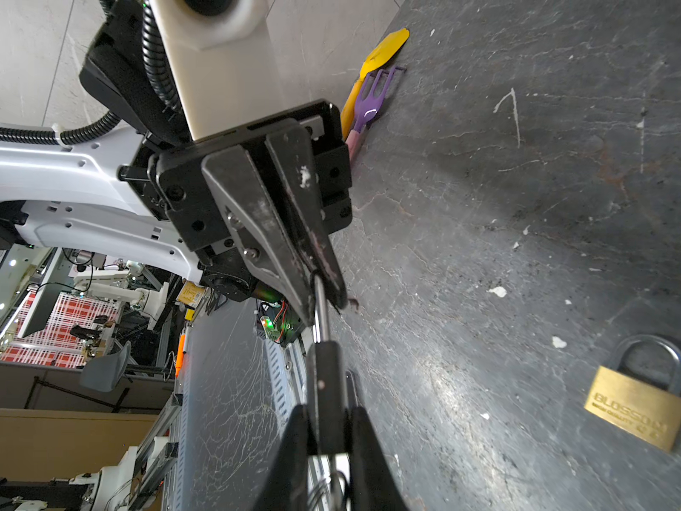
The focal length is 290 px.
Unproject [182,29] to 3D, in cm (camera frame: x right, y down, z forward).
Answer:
(-5.4, -7.3, 9.6)

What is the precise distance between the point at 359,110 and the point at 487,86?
0.21 meters

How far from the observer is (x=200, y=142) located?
137 millimetres

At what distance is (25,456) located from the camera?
1.63m

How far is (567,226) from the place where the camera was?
220mm

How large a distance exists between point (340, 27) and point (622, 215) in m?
0.59

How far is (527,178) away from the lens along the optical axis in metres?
0.25

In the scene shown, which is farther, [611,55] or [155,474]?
[155,474]

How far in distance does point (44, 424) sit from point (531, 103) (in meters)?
2.83

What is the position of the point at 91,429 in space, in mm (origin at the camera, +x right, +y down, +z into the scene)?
(-1745, 1139, 1922)

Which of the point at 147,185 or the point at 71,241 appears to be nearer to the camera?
the point at 147,185

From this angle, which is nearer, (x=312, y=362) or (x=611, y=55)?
(x=312, y=362)

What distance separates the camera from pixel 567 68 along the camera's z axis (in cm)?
25.9

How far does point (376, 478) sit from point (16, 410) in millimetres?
2793

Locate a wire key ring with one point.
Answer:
(337, 484)

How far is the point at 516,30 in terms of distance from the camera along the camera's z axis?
31.3 centimetres

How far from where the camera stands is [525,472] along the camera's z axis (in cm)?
19.3

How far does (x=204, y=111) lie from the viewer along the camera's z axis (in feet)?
0.42
